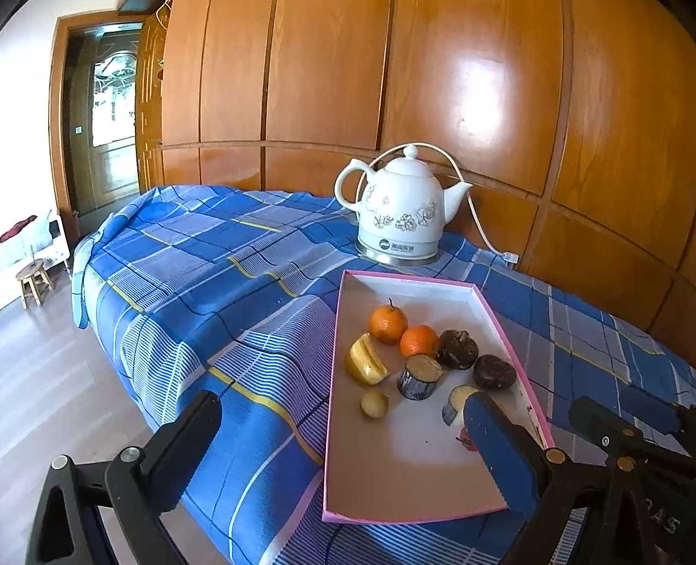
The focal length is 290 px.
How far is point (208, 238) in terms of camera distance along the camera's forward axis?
520 mm

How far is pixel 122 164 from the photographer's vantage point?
9.342ft

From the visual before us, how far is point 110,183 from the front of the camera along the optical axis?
9.145 ft

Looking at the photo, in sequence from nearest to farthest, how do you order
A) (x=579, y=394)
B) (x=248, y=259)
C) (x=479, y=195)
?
(x=579, y=394)
(x=248, y=259)
(x=479, y=195)

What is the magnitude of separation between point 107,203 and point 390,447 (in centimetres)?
414.5

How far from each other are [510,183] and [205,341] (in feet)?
1.920

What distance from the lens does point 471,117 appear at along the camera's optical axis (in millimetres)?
481

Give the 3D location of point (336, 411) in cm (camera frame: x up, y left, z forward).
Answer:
(-10.6, 0.9, 22.2)

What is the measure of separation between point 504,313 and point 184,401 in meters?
0.416

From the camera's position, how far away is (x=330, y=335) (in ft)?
0.990

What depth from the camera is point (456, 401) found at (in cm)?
21.2

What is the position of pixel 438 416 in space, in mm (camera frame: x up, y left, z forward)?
(-115, -79, 224)

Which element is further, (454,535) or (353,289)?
(353,289)

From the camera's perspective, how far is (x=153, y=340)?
265 mm

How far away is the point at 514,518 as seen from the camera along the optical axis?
0.449ft

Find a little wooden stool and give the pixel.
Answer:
[34, 280]

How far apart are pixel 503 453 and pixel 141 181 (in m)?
2.944

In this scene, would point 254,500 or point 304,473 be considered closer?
point 254,500
